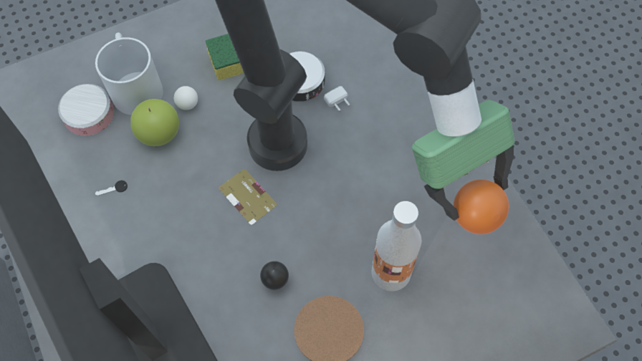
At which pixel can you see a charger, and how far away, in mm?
(336, 97), 1226 mm

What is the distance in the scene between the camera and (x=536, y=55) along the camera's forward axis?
6.955 ft

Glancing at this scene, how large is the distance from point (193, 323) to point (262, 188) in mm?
242

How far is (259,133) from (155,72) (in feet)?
0.700

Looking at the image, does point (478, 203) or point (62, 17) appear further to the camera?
point (62, 17)

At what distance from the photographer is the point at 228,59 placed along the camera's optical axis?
4.045ft

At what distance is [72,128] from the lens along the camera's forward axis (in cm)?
119.7

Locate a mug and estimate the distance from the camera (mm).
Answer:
[127,66], 1247 mm

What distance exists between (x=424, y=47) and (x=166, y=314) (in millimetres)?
550

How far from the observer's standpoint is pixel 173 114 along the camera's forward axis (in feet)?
3.843

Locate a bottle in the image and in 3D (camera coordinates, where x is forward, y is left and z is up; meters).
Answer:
[397, 248], at (0.957, -0.100, -0.090)

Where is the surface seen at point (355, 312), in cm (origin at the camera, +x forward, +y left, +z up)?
(107.9, -5.0, -19.5)

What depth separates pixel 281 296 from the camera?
109.4 centimetres

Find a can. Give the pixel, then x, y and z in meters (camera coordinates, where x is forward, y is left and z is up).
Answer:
(86, 109), at (1.198, 0.385, 0.116)

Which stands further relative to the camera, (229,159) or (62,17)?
(62,17)

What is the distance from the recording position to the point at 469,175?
117.9cm

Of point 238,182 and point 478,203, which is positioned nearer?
point 478,203

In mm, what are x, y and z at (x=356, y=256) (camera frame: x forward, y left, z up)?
(1121, -54, -117)

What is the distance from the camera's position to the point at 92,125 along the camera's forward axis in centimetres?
119.1

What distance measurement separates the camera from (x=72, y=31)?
2.171m

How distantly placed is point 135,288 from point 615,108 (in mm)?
1498
